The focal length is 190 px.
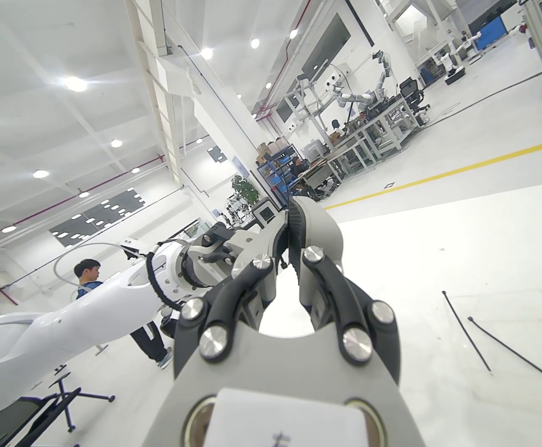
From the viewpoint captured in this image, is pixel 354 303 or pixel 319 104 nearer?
pixel 354 303

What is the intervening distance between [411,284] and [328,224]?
323 mm

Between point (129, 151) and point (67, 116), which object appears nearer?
point (67, 116)

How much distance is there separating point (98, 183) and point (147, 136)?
78.89 inches

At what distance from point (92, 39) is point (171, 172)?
389.8cm

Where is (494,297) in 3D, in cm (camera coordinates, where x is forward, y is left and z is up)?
(24.2, -26.6, -11.4)

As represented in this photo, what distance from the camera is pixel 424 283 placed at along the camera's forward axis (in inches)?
12.56

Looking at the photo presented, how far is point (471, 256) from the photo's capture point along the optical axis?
1.001ft

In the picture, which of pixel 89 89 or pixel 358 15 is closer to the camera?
pixel 89 89

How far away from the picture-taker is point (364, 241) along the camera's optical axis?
542 millimetres

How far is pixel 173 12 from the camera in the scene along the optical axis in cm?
297.7

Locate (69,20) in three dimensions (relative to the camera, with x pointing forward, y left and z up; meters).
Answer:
(2.518, 2.981, 2.583)

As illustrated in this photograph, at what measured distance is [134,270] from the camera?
0.333 m

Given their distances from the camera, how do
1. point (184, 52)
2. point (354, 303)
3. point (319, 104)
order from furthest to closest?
point (319, 104), point (184, 52), point (354, 303)

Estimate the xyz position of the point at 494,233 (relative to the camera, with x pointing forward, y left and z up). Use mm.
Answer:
(315, -345, -41)

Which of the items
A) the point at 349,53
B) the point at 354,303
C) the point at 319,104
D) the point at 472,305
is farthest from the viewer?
the point at 349,53

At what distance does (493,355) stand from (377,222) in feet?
1.301

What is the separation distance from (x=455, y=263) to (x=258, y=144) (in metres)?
4.161

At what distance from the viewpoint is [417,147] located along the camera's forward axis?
120.57 inches

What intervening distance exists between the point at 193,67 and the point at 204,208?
13.991 ft

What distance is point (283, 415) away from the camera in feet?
0.158

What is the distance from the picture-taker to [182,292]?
292 millimetres

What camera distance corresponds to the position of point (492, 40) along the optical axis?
459.0cm
